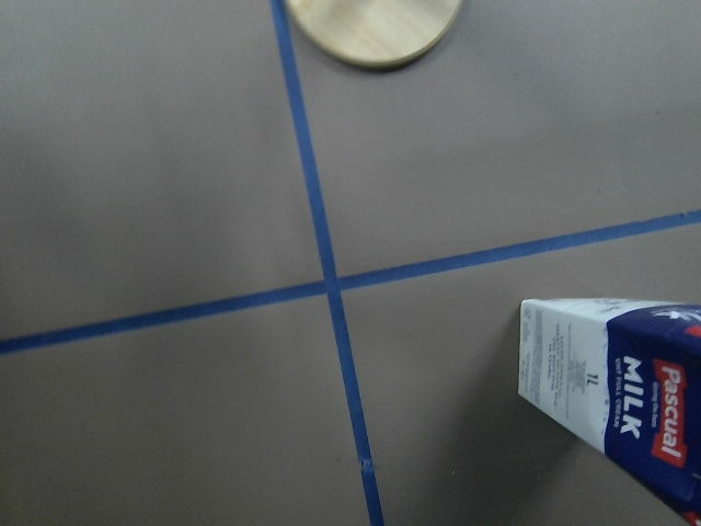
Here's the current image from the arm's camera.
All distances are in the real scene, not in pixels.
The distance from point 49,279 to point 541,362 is 13.2 inches.
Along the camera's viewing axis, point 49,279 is 13.5 inches out.
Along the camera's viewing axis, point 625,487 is 15.1 inches out.
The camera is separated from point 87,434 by 13.9 inches.
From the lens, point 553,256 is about 14.4 inches away.
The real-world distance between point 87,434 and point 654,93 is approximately 18.4 inches.
